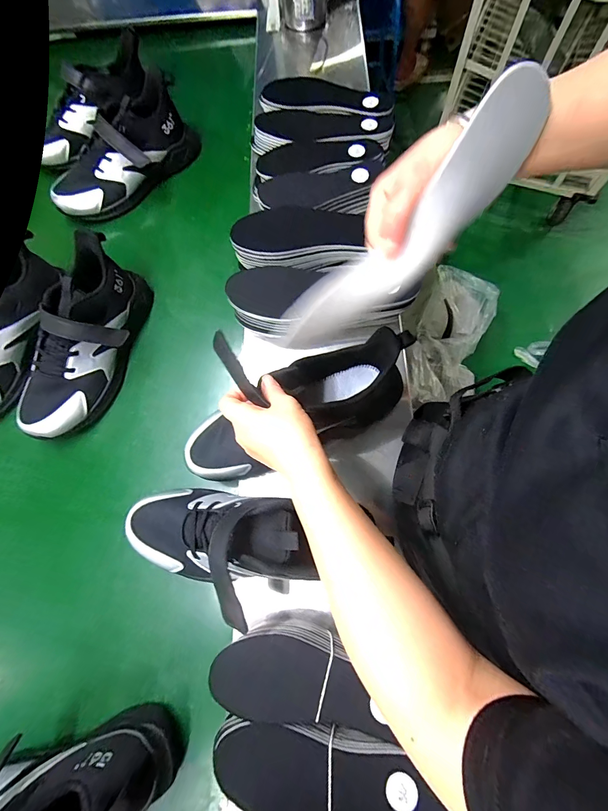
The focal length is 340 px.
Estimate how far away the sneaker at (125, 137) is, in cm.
61.6
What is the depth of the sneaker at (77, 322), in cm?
49.4
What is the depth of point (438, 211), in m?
0.254
